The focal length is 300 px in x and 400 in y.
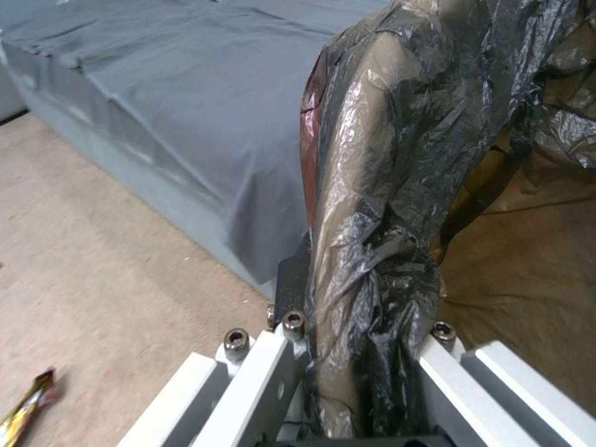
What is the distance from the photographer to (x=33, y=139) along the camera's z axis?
111.0 centimetres

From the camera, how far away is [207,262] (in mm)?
708

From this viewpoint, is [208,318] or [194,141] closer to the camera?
[194,141]

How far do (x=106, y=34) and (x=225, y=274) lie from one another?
55.0cm

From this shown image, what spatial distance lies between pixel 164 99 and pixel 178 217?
24.3cm

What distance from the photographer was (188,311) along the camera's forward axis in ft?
2.089

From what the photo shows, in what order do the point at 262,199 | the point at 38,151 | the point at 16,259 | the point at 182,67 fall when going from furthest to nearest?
the point at 38,151
the point at 16,259
the point at 182,67
the point at 262,199

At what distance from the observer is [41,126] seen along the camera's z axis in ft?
3.817

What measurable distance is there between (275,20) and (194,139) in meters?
0.395

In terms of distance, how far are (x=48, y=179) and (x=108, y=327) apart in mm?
580

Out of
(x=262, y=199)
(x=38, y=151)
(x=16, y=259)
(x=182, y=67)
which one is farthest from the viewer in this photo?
(x=38, y=151)

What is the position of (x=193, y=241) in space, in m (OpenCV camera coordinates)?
(-0.255, 0.030, 0.745)

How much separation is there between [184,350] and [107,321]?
18.7 centimetres

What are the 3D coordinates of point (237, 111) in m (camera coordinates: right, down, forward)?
(-0.094, -0.133, 0.473)

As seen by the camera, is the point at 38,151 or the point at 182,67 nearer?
the point at 182,67

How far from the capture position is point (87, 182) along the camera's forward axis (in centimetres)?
92.9

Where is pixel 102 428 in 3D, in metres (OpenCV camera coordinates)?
(-0.330, 0.258, 0.510)

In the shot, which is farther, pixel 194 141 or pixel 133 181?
pixel 133 181

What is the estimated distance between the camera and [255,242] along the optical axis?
445 mm

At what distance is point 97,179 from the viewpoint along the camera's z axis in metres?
0.929

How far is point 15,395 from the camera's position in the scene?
55.3 centimetres

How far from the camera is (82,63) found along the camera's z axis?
0.641 m

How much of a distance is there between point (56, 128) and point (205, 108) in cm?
95.1
